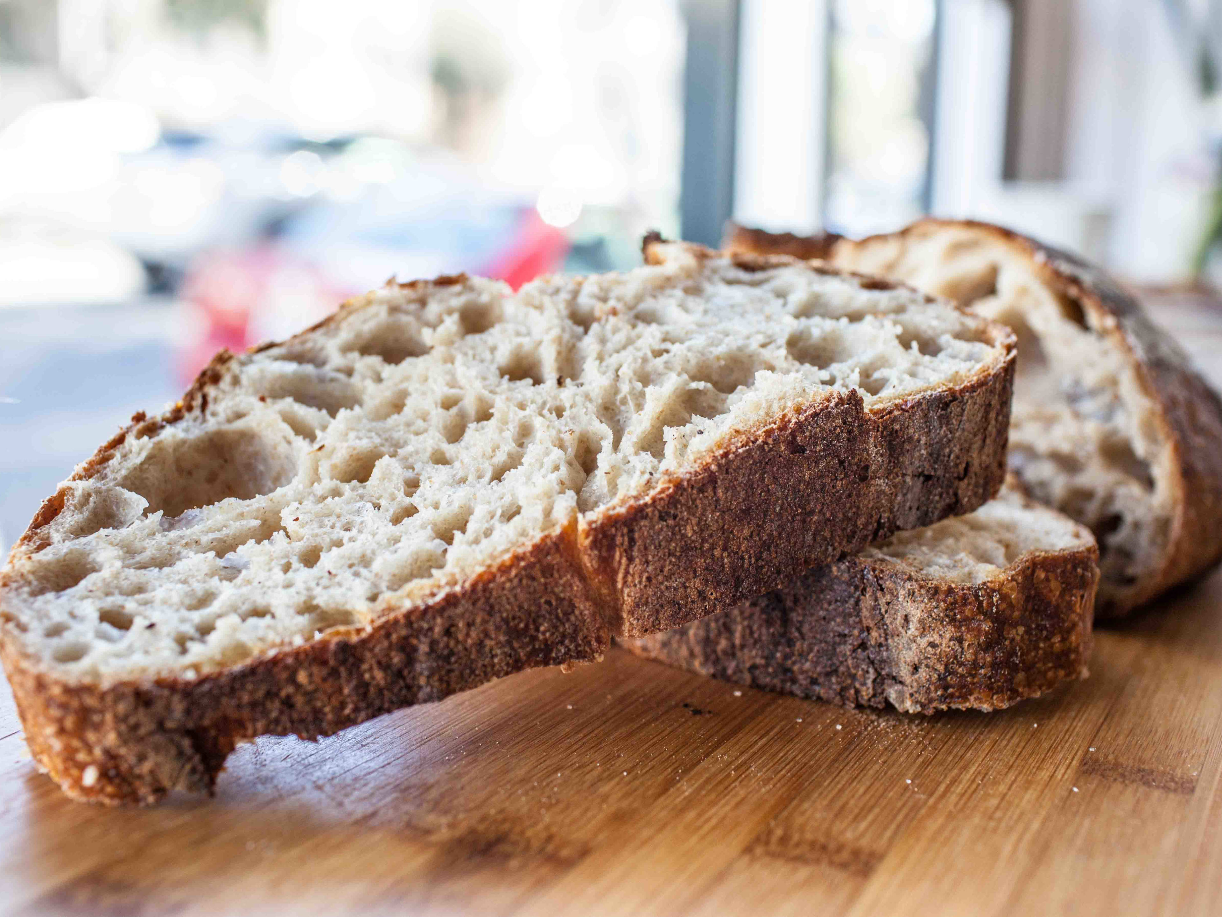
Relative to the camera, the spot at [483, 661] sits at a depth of 10.1 inches.
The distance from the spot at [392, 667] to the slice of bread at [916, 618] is 3.7 inches.
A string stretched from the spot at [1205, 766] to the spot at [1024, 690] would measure 1.3 inches.
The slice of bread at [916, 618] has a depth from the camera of 11.2 inches.
